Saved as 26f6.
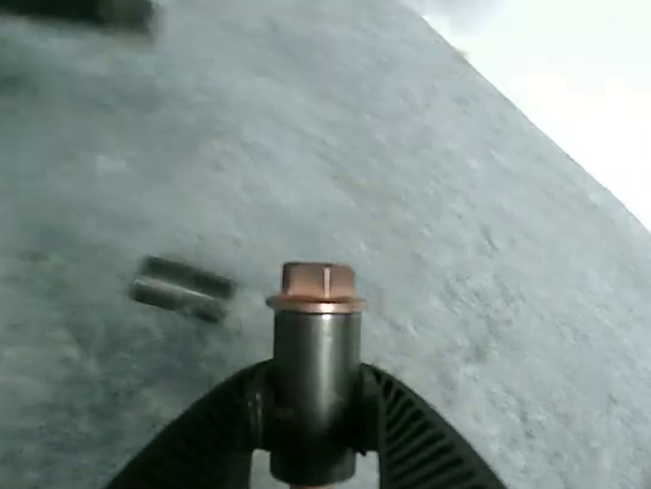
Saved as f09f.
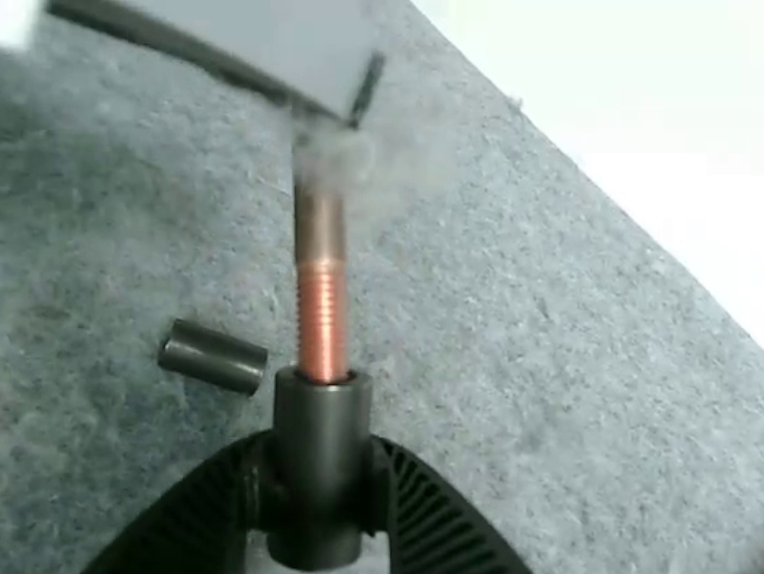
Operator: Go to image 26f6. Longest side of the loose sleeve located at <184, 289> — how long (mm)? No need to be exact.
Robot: around 33mm
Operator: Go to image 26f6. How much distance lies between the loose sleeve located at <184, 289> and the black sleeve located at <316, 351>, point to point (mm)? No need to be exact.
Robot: Roughly 101mm in a straight line.
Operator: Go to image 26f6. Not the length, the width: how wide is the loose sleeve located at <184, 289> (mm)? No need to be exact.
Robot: Maybe 17mm.
